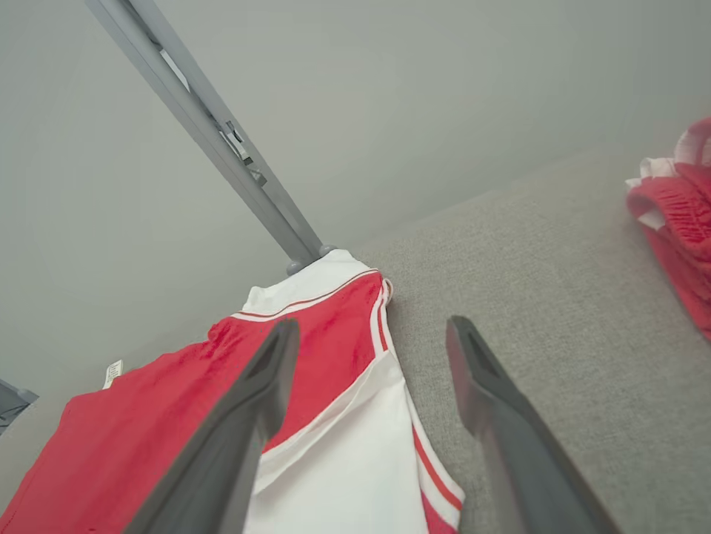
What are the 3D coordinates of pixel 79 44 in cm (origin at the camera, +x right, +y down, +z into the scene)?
(-38.1, -30.7, 52.3)

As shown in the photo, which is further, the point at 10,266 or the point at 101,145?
the point at 10,266

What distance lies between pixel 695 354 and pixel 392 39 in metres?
0.508

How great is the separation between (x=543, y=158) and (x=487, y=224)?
362 millimetres

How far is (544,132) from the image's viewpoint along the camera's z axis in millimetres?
565

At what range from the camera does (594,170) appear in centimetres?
30.2

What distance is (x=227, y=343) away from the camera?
1.077 feet

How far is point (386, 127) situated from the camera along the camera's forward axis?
0.580 metres

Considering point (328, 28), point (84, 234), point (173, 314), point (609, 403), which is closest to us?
point (609, 403)

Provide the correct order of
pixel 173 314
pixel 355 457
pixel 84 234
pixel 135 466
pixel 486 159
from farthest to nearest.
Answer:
pixel 173 314 > pixel 84 234 > pixel 486 159 > pixel 135 466 > pixel 355 457

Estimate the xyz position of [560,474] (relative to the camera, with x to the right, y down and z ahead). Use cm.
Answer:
(3.4, 3.4, 5.6)

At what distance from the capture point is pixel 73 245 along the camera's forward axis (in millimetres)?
722

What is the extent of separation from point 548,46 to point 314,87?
0.327m

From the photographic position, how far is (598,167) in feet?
0.992

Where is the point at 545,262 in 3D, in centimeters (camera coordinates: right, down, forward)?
(12.6, -0.3, 23.9)

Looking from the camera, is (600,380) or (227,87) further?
(227,87)

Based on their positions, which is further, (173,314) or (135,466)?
(173,314)

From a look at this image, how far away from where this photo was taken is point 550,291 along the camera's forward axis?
217mm

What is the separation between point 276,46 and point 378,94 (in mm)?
153

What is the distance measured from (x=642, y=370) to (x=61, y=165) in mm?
809

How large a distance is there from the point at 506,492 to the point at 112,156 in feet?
2.401

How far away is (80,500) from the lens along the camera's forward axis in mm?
267

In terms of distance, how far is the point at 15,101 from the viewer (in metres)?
0.567
